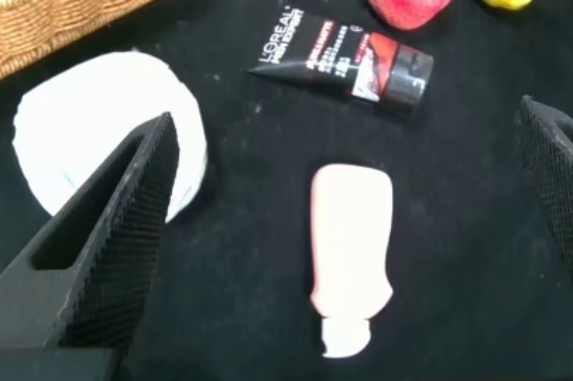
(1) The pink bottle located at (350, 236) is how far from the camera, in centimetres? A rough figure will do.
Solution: approx. 28 cm
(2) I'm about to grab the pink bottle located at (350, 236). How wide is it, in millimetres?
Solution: approx. 47 mm
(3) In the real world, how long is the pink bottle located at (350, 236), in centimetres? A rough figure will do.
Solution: approx. 11 cm
